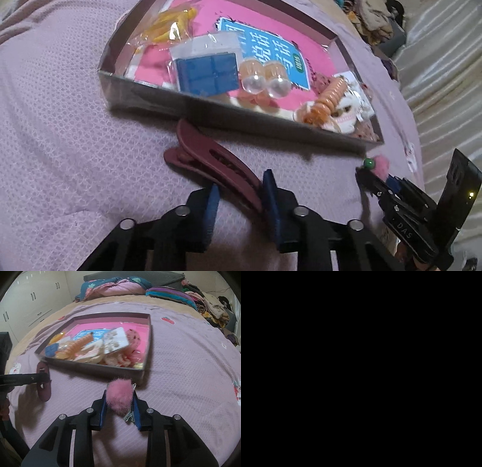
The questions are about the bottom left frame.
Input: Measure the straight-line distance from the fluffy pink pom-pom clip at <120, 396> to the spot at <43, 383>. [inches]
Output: 6.3 in
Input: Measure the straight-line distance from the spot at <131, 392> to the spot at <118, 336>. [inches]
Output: 3.7 in
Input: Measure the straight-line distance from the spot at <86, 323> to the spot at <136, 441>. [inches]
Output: 15.1 in
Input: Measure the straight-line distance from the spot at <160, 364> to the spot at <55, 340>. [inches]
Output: 11.5 in
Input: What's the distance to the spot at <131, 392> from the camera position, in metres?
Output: 0.098 m
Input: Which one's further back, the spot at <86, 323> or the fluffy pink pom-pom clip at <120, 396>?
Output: the spot at <86, 323>
